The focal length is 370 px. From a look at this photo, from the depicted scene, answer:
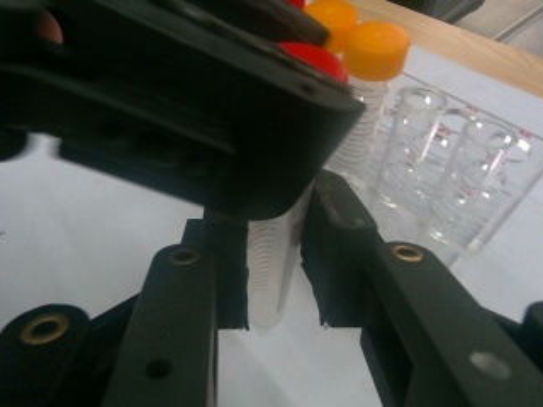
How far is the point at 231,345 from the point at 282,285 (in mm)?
89

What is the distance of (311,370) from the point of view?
0.574 feet

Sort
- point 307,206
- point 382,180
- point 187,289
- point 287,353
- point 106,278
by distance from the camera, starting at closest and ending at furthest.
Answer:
1. point 187,289
2. point 307,206
3. point 382,180
4. point 287,353
5. point 106,278

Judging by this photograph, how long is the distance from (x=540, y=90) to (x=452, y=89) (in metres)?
0.098

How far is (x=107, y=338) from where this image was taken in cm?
6.6

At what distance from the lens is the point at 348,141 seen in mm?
156

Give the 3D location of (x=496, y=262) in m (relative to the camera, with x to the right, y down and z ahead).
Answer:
(0.125, 0.033, 0.214)

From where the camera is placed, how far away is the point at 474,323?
57 millimetres

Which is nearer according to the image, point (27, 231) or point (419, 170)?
point (419, 170)

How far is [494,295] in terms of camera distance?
0.659 feet

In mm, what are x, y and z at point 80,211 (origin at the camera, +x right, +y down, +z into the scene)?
(-122, 5, 227)

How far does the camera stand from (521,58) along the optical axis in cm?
37.8

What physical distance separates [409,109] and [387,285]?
0.422ft

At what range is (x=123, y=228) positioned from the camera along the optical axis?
0.221 meters

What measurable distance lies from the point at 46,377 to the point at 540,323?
74 millimetres

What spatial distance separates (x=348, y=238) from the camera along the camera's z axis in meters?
0.077

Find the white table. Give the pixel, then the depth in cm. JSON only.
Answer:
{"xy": [16, 246], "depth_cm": 21.0}

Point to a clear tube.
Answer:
[274, 262]
